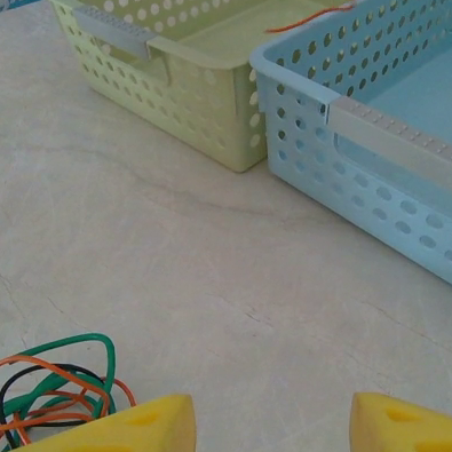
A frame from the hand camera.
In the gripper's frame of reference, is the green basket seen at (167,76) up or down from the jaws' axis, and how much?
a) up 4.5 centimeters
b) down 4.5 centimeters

a) up 4.5 centimeters

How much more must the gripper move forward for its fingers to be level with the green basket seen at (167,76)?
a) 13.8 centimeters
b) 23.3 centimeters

b) 23.3 centimeters

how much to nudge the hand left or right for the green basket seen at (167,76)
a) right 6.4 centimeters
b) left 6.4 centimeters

b) left 6.4 centimeters

